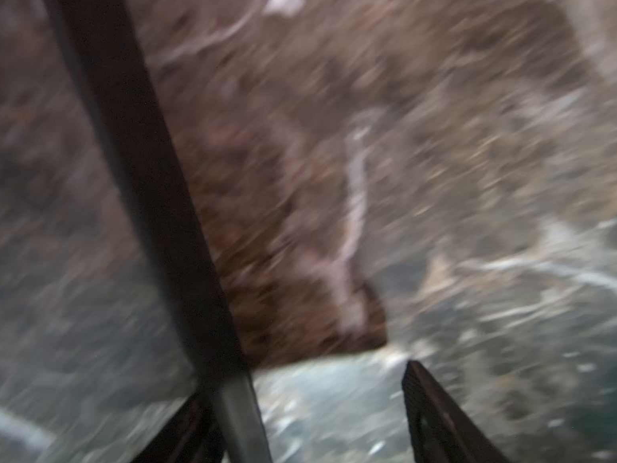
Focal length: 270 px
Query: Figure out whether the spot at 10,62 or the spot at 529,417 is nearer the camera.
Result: spot at 10,62
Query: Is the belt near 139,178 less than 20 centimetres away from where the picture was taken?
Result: Yep.
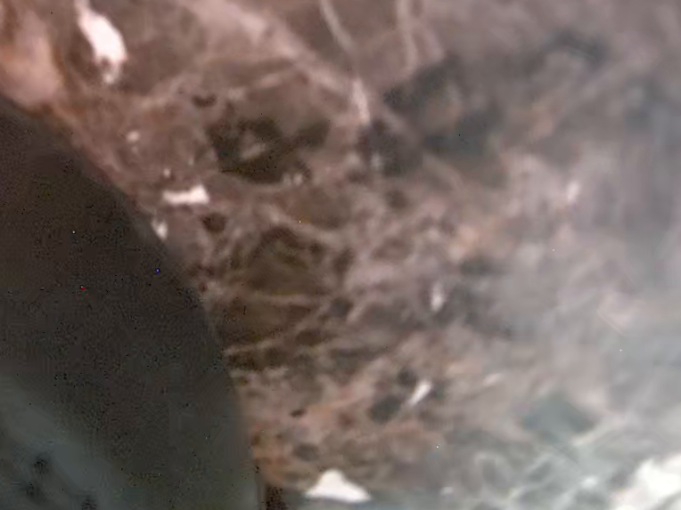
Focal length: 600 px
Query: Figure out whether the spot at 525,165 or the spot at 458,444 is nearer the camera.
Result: spot at 525,165
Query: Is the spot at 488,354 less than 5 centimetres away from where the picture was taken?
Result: Nope.
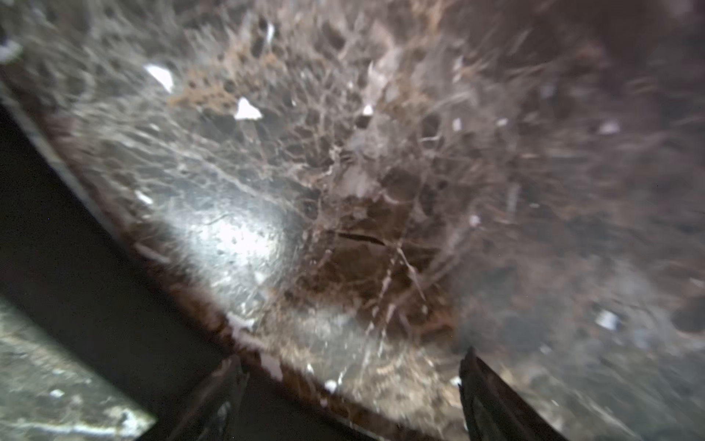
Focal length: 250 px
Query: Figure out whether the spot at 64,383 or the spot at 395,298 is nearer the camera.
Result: spot at 395,298
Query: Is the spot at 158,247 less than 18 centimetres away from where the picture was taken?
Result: Yep.
